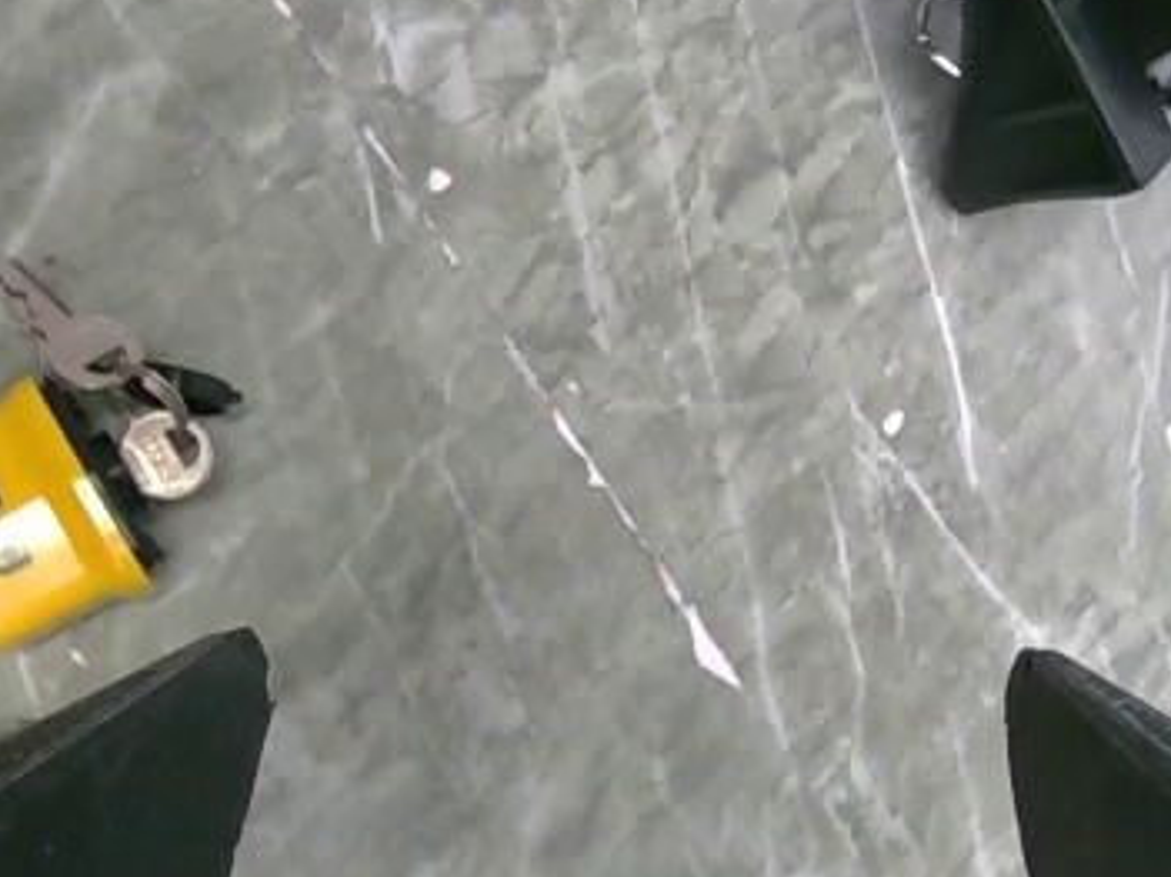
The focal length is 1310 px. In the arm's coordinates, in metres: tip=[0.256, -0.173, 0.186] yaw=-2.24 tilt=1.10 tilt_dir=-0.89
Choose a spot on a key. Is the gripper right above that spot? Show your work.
Key: at (85, 351)
Spot straight below the gripper: (370, 706)
Gap right in the picture ~ -0.068 m
Gap up in the picture ~ 0.071 m
Picture right, in the arm's axes = (cos(yaw), sin(yaw)) = (cos(-2.24), sin(-2.24)) = (-0.620, -0.784)
Picture up, in the arm's axes = (-sin(yaw), cos(yaw)) = (0.784, -0.620)
Move = gap right * picture right + gap up * picture up = -0.068 * (-0.620, -0.784) + 0.071 * (0.784, -0.620) = (0.098, 0.009) m
Goal = tip + move = (0.256, -0.173) + (0.098, 0.009) = (0.354, -0.164) m
Distance to move = sqrt(0.098**2 + 0.009**2) = 0.098 m
Lined up (within 0.02 m)? 0.098 >= 0.02, so no
